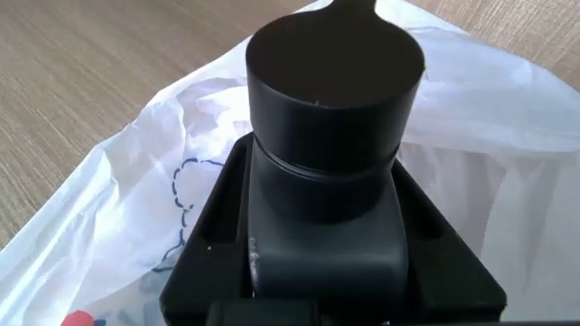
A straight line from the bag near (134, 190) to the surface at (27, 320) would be 6.7 cm long.
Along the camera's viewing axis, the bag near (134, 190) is 16.2 cm out.
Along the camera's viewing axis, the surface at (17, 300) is 11.3 cm out.
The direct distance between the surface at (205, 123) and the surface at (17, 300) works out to 11.2 cm.
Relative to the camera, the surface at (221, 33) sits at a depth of 30.6 cm.
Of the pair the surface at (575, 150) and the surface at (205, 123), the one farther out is the surface at (205, 123).
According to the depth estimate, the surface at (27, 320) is 11.5 cm from the camera.
